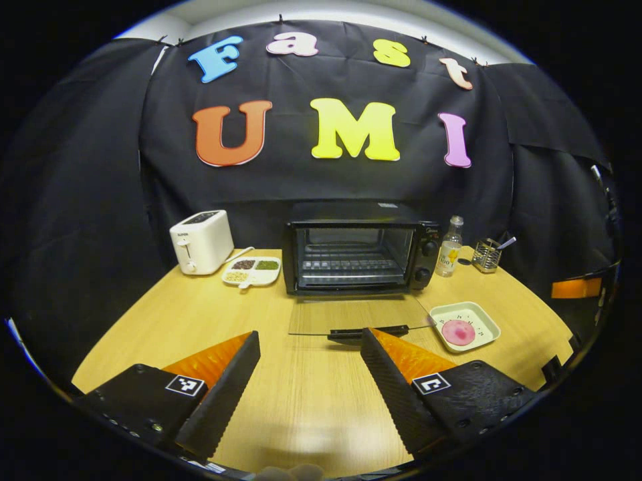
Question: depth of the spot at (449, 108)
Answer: about 63 cm

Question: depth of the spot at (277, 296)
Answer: about 46 cm

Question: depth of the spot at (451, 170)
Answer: about 72 cm

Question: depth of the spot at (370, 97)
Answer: about 64 cm

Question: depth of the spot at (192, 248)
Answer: about 48 cm

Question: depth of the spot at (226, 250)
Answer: about 63 cm

